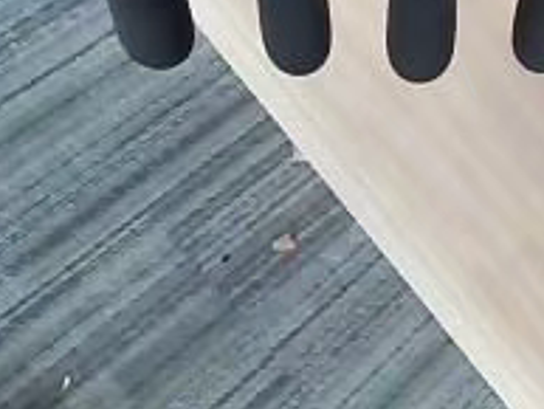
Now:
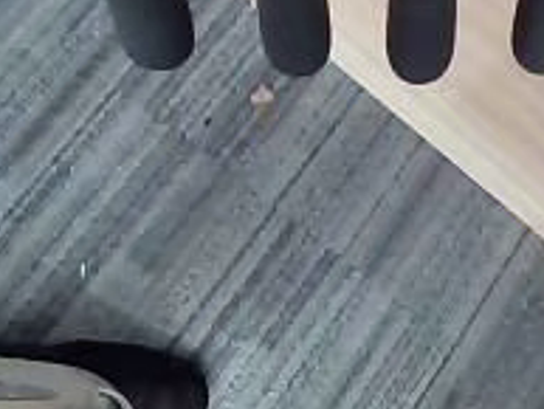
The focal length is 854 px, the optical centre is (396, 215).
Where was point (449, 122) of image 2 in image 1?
[458, 303]
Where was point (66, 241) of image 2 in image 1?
[58, 349]
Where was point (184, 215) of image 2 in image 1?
[180, 347]
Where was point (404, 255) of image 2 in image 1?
out of view
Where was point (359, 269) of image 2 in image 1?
out of view
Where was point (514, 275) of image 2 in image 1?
out of view
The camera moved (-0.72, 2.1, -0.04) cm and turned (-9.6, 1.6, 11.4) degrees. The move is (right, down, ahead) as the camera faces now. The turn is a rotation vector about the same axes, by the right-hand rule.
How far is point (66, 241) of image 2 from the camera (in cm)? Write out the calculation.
Match in image 1: (58, 349)
Lens distortion: small
Without the rotation = (58, 349) rotated by (9.6, -1.6, -11.4) degrees = (56, 272)
Shift in y = 272 - 241 = 31 px
Pixels from centre = 272 - 215 = 57 px
Depth = (focal length * move down - pixels from centre * move ahead) / shift = (854 * 2.1 - 57 * (-0.04)) / 31 = (1793.4 - (-2.28)) / 31 = 1795.68 / 31 = 57.9 cm
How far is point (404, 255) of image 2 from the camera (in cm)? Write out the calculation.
Match in image 1: out of view, so can't triangulate
Depth by eye: about 65.4 cm
